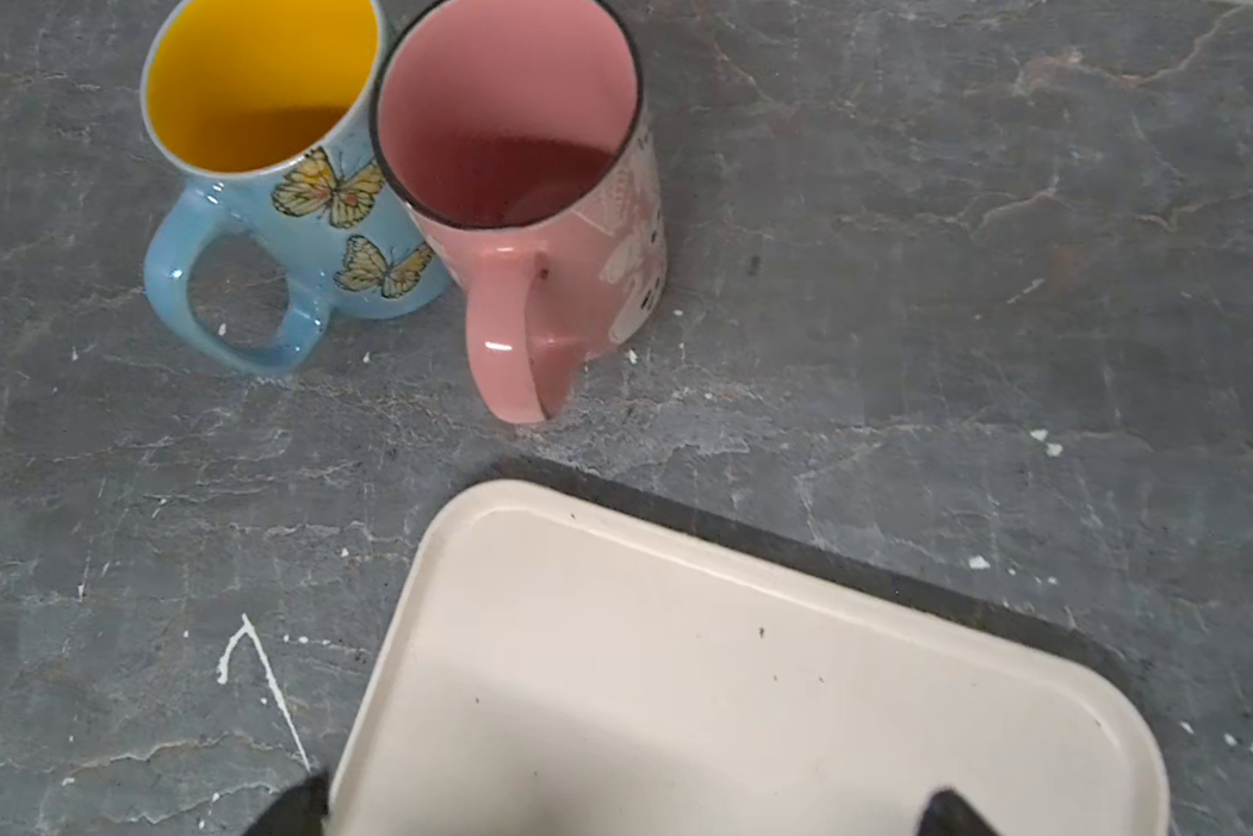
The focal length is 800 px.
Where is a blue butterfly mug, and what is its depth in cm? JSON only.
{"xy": [271, 45], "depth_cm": 30.1}
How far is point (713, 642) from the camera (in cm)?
29.8
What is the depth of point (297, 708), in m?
0.311
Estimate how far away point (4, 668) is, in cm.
32.9
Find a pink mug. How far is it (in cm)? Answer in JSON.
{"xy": [509, 124], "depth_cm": 30.1}
